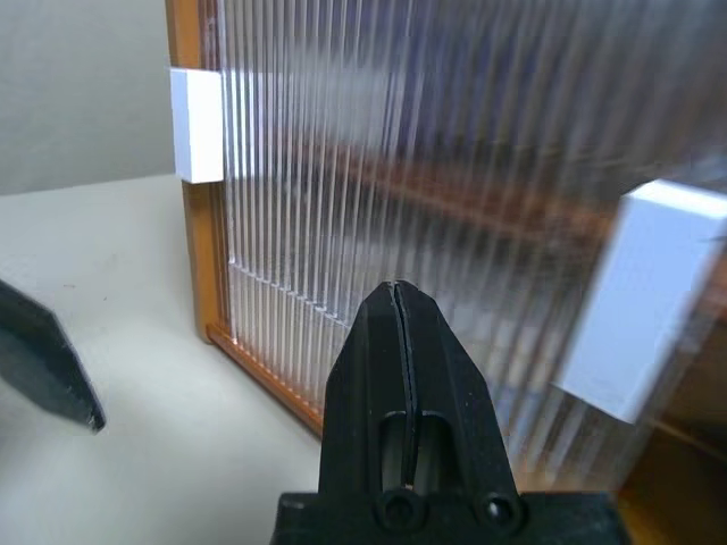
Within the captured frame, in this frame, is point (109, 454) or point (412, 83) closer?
point (412, 83)

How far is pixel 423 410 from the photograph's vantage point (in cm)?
6.8

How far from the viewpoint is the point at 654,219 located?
10.1cm

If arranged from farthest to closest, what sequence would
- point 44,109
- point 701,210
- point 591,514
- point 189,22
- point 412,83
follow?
point 44,109 > point 189,22 > point 412,83 > point 701,210 > point 591,514

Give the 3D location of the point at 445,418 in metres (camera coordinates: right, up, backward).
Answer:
(0.013, -0.022, -0.067)

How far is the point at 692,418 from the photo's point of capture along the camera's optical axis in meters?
0.127

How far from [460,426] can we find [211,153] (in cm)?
20.0

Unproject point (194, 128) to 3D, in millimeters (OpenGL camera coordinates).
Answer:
(-78, 69, -214)

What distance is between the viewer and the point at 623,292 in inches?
4.26

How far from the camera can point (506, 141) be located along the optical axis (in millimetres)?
131

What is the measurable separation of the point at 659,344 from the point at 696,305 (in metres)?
0.012

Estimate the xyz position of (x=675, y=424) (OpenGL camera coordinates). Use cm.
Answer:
(9.5, -4.5, -13.2)

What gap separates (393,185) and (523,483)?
116 mm

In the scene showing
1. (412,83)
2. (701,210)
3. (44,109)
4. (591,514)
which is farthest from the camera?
(44,109)

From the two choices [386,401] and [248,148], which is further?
[248,148]

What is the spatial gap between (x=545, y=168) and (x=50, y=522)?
0.247 metres

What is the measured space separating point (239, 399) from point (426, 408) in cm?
21.5

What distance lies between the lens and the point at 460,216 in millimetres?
149

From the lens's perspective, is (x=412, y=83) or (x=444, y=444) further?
(x=412, y=83)

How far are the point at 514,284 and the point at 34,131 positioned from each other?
2.032ft

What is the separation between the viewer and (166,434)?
0.783 ft

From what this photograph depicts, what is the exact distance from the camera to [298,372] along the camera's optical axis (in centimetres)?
24.1

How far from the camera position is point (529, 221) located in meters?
0.133
